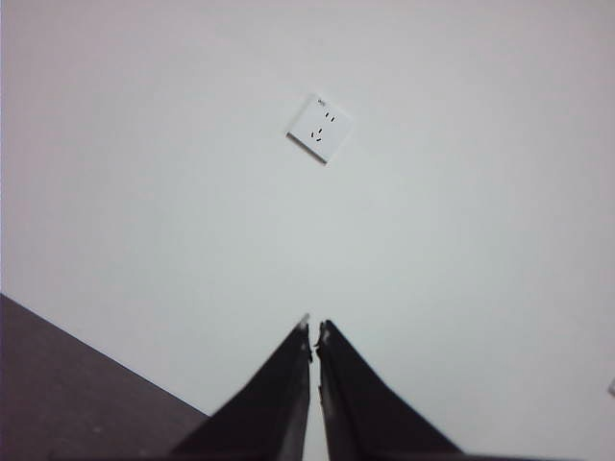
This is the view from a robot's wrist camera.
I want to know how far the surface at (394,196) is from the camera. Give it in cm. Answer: About 80 cm.
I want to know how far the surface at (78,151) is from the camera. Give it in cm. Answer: About 69 cm.
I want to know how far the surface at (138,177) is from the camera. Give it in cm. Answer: About 71 cm.
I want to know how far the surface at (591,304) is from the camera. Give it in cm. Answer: About 89 cm.
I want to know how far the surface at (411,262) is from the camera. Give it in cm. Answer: About 81 cm.
